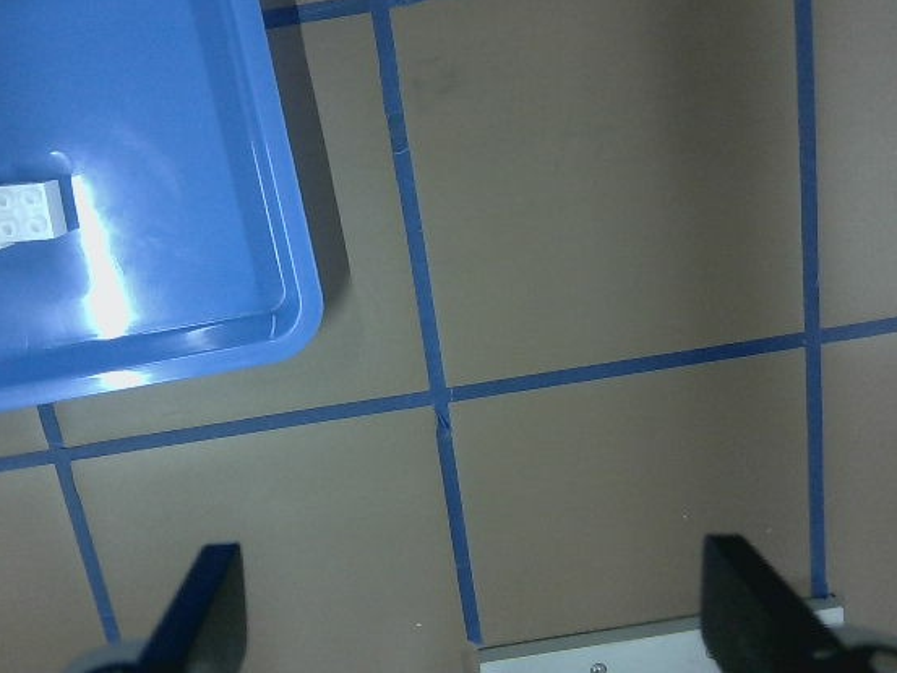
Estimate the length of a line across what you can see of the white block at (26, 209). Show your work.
Real size ≈ 3.3 cm
Edge pixels: (24, 183), (29, 241)
Size in the image = sqrt((29 - 24)^2 + (241 - 183)^2) = 58 px
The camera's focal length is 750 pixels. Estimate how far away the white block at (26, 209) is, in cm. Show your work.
Distance = focal length * real size / size in the image = 750 * 3.3 / 58 = 42.7 cm
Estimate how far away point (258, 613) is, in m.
0.51
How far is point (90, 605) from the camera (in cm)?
50.8
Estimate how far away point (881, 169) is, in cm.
44.9
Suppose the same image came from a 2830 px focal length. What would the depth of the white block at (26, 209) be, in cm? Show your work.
Distance = focal length * real size / size in the image = 2830 * 3.3 / 58 = 161.0 cm
